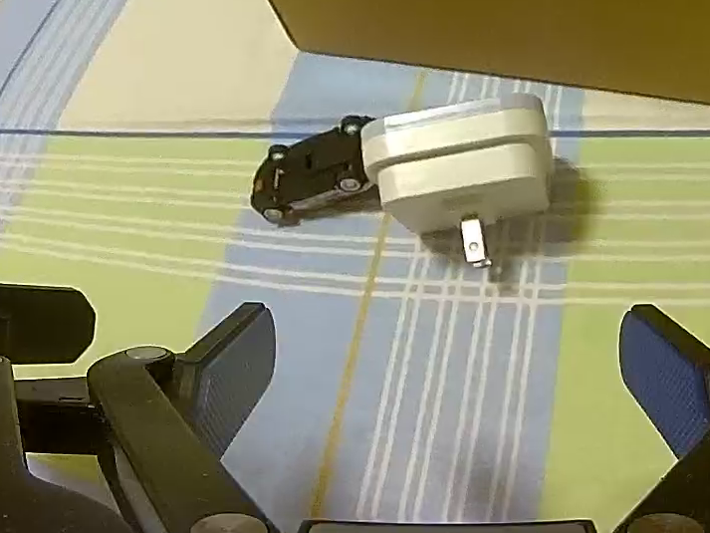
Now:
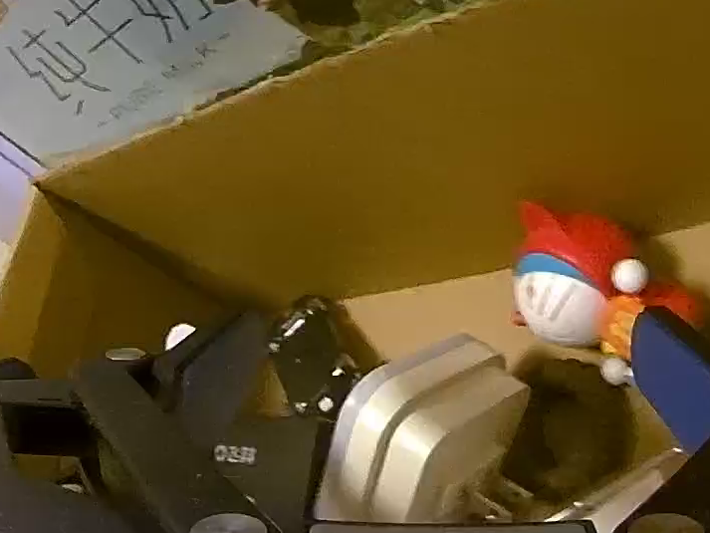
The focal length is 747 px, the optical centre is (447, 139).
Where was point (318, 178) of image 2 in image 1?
out of view
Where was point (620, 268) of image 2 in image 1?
out of view
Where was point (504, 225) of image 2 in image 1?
out of view
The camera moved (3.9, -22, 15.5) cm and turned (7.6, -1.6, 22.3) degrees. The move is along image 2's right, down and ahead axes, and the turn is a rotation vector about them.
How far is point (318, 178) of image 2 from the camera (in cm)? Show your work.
Same point in image 1: out of view, so can't triangulate
Depth ≈ 24.1 cm
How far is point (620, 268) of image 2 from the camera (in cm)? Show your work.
Same point in image 1: out of view, so can't triangulate
Depth ≈ 21.3 cm
